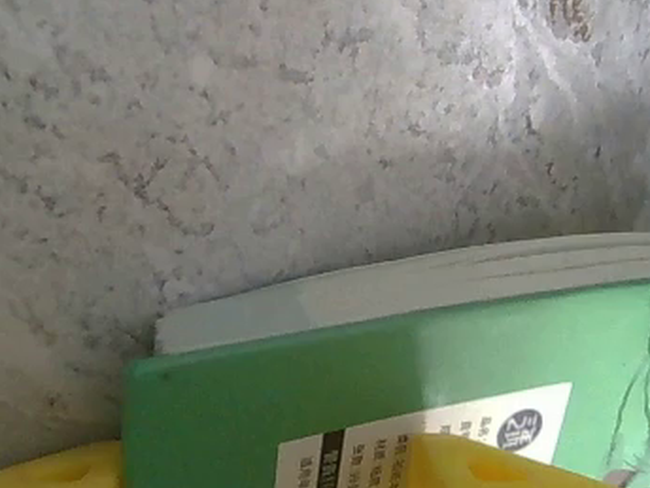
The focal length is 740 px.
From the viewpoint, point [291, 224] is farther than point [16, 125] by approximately 2.8 cm.
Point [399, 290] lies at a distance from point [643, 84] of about 7.0 cm.
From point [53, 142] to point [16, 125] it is 0.4 cm.
